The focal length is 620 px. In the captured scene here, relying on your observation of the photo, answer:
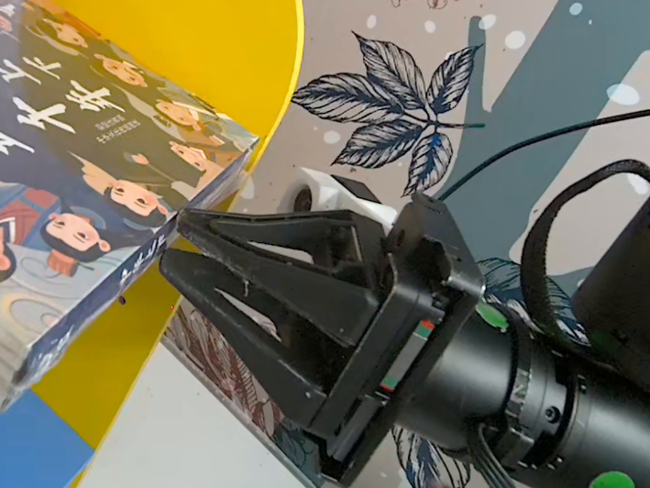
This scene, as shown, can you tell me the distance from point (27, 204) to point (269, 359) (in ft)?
0.346

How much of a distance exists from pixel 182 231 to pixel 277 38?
0.159 m

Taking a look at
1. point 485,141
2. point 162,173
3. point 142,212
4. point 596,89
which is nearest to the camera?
point 142,212

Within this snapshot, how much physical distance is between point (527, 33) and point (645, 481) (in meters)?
0.476

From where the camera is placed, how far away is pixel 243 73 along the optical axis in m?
0.364

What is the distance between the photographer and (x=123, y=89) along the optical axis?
31.1 cm

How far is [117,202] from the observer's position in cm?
22.6

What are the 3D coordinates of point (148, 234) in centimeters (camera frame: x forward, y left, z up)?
(22.3, 6.6, 0.4)

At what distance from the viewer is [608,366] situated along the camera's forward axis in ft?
0.902

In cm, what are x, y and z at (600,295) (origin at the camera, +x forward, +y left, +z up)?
(26.8, -9.8, -1.5)

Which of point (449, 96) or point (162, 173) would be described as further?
point (449, 96)

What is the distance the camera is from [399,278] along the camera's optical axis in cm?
22.9

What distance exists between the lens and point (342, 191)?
0.331 metres

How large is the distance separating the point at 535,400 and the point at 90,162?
0.617ft

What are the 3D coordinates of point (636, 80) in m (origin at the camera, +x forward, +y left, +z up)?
(0.637, -0.273, 0.146)

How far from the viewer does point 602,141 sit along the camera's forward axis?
0.661m

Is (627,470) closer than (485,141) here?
Yes

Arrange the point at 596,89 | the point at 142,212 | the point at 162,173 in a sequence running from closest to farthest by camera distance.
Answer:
the point at 142,212 < the point at 162,173 < the point at 596,89

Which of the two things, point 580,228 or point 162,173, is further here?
point 580,228

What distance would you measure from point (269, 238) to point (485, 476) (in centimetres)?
11.4

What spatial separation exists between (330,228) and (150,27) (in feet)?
0.615

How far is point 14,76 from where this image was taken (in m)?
0.256

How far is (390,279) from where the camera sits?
0.231 metres
